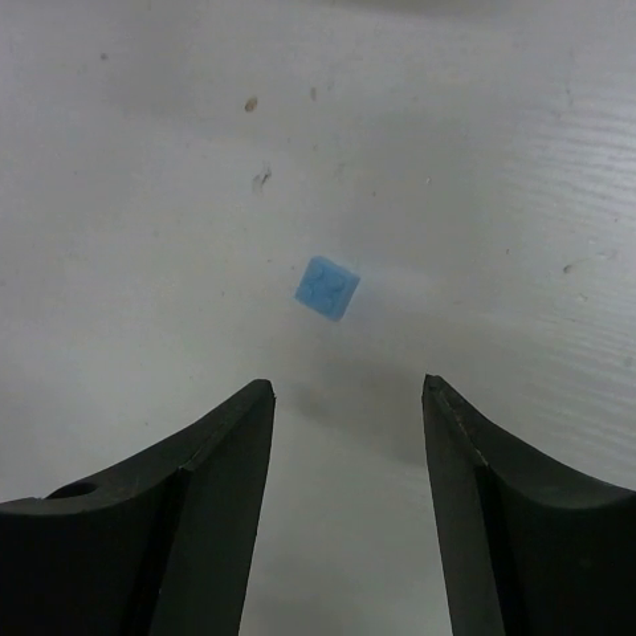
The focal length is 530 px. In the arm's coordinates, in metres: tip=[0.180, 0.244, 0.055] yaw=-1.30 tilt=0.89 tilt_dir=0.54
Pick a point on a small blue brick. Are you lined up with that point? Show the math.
Small blue brick: pixel (326, 290)
Spot straight below the gripper: (382, 374)
Error right in the picture ≈ -0.019 m
Error up in the picture ≈ 0.029 m
Picture right, in the arm's axes = (cos(yaw), sin(yaw)) = (cos(-1.30), sin(-1.30)) = (0.267, -0.964)
Picture up, in the arm's axes = (-sin(yaw), cos(yaw)) = (0.964, 0.267)
Move = error right × picture right + error up × picture up = -0.019 × (0.267, -0.964) + 0.029 × (0.964, 0.267) = (0.023, 0.026) m
Goal = tip + move = (0.180, 0.244) + (0.023, 0.026) = (0.203, 0.270) m
Distance to move = √(0.023² + 0.026²) = 0.035 m
Lined up (within 0.02 m)? 0.035 ≥ 0.02, so no
